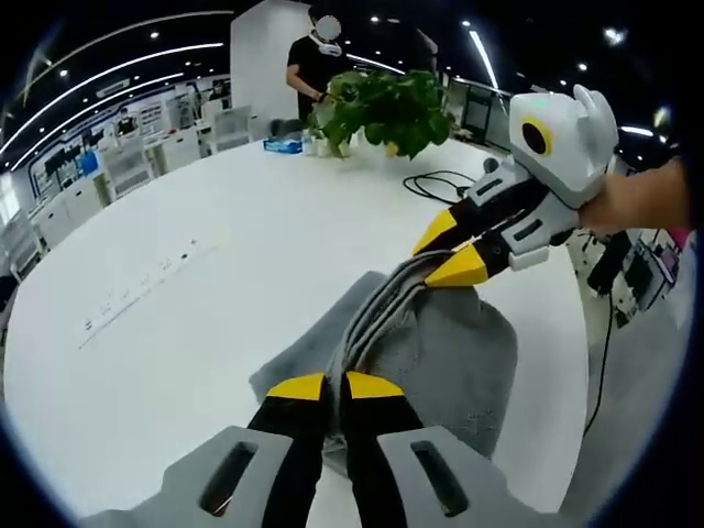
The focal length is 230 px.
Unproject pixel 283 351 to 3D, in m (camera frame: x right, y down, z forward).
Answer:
(-0.052, 0.070, 0.183)

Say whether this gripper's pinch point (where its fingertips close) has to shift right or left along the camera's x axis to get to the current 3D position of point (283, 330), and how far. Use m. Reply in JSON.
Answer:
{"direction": "left", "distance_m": 0.058}

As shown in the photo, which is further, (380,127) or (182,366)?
(380,127)

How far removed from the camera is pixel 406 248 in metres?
0.330

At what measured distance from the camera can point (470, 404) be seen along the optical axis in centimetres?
13.1

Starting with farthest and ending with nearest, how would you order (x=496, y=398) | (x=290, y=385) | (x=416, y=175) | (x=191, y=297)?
(x=416, y=175), (x=191, y=297), (x=496, y=398), (x=290, y=385)

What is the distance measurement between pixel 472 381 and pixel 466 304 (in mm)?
65

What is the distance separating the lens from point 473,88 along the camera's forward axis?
13.665 feet

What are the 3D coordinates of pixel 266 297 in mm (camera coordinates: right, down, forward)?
(-87, 32, 248)

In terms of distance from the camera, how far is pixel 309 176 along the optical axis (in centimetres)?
52.8

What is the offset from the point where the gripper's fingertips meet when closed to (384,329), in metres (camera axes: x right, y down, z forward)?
(0.028, -0.011, 0.020)

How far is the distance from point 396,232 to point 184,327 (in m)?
0.323

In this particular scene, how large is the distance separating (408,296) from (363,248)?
173mm

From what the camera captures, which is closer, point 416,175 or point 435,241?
point 435,241

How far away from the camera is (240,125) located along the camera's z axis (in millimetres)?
2045

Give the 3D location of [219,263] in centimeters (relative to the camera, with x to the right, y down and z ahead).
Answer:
(-17.0, -0.7, 28.4)

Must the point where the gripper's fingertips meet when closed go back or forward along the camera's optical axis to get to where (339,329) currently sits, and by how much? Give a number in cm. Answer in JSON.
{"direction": "forward", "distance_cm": 6.9}

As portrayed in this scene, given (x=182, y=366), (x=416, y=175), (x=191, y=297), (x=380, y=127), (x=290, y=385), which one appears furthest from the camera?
(x=416, y=175)

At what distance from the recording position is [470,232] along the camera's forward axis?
0.573 feet

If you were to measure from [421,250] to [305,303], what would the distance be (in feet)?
0.435

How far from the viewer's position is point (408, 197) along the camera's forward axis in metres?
0.468

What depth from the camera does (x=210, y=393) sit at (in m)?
0.159

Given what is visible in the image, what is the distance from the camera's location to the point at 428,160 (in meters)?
0.745

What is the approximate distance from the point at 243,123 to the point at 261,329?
2.696m

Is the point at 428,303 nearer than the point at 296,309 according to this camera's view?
Yes

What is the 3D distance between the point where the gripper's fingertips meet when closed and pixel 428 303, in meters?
0.088

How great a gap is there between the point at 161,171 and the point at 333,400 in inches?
105.49
